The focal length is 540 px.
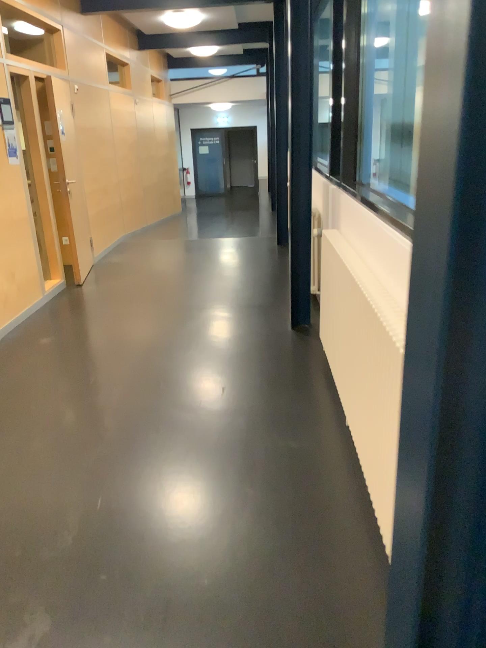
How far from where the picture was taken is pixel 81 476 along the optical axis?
8.00ft

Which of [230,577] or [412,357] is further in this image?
[230,577]

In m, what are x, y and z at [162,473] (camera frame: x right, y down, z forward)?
(-0.36, 0.71, 2.44)

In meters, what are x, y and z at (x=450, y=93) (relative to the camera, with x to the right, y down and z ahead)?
(0.24, -0.26, 0.61)

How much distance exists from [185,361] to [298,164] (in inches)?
61.5

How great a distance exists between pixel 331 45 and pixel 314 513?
10.4ft

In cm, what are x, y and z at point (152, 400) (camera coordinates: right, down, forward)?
(-53, 49, 314)

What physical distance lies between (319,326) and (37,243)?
9.28 ft

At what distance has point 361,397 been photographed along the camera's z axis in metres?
2.21

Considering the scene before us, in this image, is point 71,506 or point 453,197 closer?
point 453,197

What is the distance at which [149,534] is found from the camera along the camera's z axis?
2.07 meters

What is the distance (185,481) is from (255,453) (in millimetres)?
380

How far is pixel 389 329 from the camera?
1877 mm

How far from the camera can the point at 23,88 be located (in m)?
4.50

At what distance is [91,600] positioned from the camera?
5.87 ft

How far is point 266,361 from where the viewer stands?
11.8ft

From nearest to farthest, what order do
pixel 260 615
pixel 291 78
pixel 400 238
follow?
pixel 260 615, pixel 400 238, pixel 291 78

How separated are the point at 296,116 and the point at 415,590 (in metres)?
3.31

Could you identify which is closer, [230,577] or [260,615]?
[260,615]

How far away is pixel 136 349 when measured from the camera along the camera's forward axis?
12.7 feet

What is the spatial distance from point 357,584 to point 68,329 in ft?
10.5

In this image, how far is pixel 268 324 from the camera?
4262 mm

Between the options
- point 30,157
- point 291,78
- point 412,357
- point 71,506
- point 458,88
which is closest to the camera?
point 458,88
